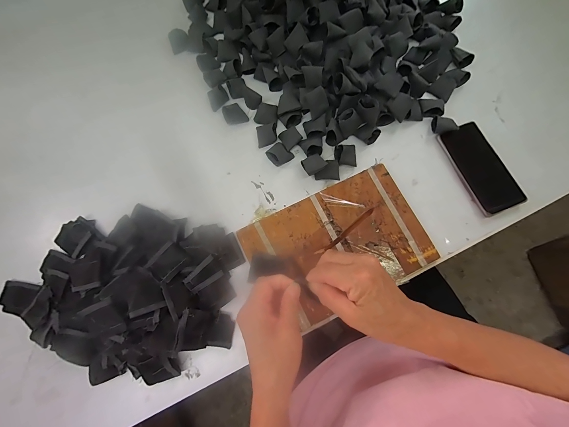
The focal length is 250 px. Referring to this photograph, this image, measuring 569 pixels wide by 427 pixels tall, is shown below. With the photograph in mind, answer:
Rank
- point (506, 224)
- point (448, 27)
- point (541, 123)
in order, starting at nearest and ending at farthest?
point (506, 224) → point (448, 27) → point (541, 123)

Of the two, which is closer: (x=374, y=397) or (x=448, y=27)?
(x=374, y=397)

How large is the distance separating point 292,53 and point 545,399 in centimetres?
55.0

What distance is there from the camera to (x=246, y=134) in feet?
1.49

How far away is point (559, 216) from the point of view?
112.1cm

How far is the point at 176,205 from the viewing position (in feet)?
1.37

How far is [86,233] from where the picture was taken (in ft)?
1.32

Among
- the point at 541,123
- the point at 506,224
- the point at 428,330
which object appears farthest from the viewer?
the point at 541,123

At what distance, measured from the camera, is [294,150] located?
0.45 metres

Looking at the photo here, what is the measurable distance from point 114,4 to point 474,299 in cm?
156.4

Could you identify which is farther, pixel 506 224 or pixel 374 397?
pixel 506 224

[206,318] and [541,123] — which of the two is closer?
[206,318]

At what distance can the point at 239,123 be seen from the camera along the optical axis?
1.518ft

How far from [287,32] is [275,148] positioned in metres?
0.23

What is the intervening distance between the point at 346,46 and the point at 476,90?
64.0cm

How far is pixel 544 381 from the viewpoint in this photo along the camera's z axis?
227 millimetres

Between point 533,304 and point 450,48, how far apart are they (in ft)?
4.00

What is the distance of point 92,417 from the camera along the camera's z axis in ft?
1.16

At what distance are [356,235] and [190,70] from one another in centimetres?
47.0

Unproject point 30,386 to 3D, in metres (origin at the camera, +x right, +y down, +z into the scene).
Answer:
(-0.381, 0.260, 0.369)

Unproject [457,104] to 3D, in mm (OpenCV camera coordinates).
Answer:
(600, -378, 857)

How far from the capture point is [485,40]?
71.6cm

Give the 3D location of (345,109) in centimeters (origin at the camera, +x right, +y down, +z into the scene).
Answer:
(10.8, -18.3, 43.4)
